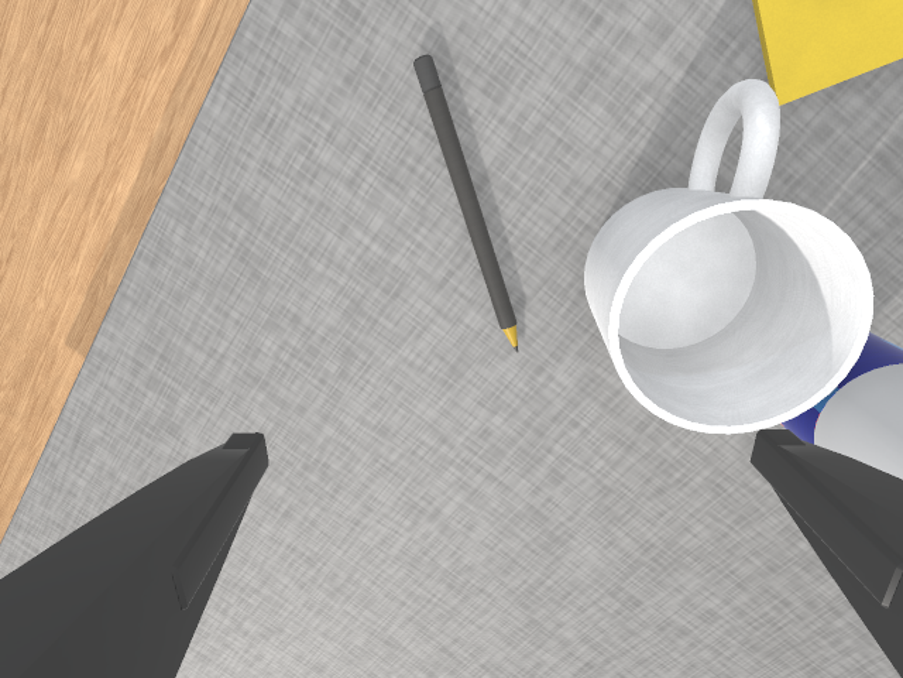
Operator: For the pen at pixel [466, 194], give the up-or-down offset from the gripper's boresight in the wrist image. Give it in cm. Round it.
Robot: A correction of 3 cm up.
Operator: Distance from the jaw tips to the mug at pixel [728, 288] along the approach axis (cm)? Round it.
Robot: 14 cm.
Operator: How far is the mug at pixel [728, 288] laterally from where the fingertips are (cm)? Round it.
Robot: 12 cm right or so.
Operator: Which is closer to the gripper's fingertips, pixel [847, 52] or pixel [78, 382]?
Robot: The nearer one: pixel [847, 52].
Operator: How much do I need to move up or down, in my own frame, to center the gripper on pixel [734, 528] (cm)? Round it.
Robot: 14 cm down relative to the gripper axis.
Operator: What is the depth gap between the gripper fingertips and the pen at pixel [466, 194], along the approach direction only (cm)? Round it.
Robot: Something like 16 cm.
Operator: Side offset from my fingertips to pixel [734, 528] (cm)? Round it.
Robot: Maybe 14 cm right.
